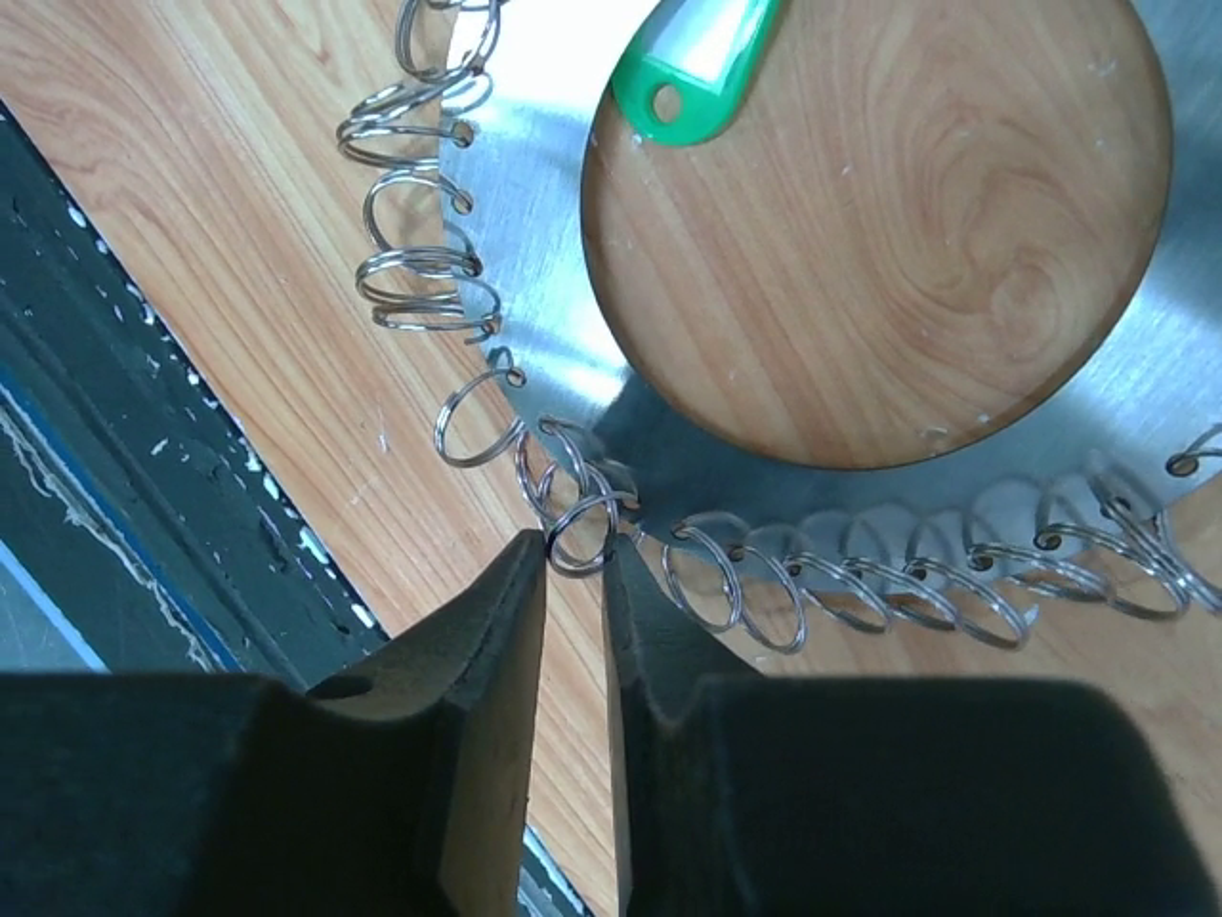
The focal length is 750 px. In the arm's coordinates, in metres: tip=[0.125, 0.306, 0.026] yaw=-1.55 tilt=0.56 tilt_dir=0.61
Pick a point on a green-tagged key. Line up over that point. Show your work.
Green-tagged key: at (694, 52)
Going straight down, the gripper lands at: (589, 528)
Gap right in the picture: about 0.018 m
Gap up in the picture: about 0.089 m
Picture right, in the arm's axes = (cos(yaw), sin(yaw)) = (cos(-1.55), sin(-1.55)) = (0.021, -1.000)
Picture up, in the arm's axes = (-sin(yaw), cos(yaw)) = (1.000, 0.021)
Move = gap right * picture right + gap up * picture up = 0.018 * (0.021, -1.000) + 0.089 * (1.000, 0.021) = (0.089, -0.016) m
Goal = tip + move = (0.125, 0.306) + (0.089, -0.016) = (0.214, 0.290) m
Distance to move = sqrt(0.089^2 + (-0.016)^2) = 0.090 m
Lined up before the move (within 0.02 m)? 0.090 >= 0.02, so no
